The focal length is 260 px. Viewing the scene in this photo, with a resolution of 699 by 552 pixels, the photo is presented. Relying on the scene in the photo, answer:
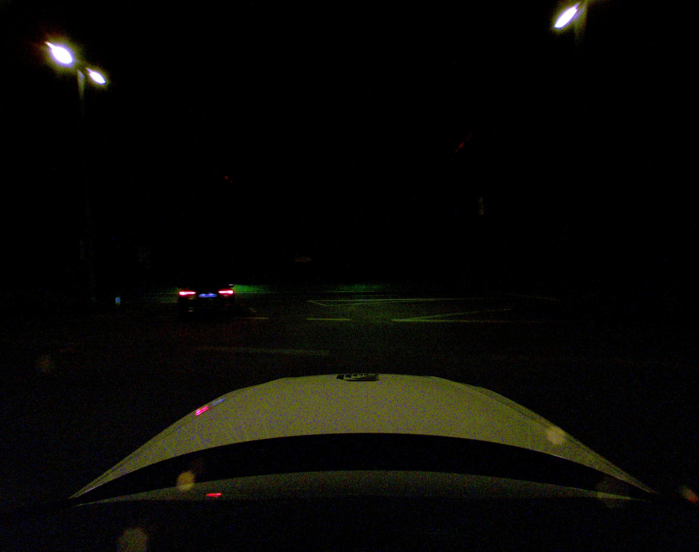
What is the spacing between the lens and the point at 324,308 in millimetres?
12084

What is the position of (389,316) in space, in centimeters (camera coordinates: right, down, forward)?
(127, 151, 948)

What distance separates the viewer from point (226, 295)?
9093 millimetres

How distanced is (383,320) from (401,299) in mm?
6847

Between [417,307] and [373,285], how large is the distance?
1150cm

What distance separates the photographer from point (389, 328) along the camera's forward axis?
745 cm

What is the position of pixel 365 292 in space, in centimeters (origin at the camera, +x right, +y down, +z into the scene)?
(95, 147, 2225)

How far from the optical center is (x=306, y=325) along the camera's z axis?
805cm

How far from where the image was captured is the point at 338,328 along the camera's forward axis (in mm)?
7536

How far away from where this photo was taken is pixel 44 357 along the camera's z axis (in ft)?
17.1

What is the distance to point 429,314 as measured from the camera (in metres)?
9.69

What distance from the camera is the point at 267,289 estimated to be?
23.2m

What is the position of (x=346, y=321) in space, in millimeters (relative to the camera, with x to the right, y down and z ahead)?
(-264, 1512, 8531)

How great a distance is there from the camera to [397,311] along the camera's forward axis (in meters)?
10.5
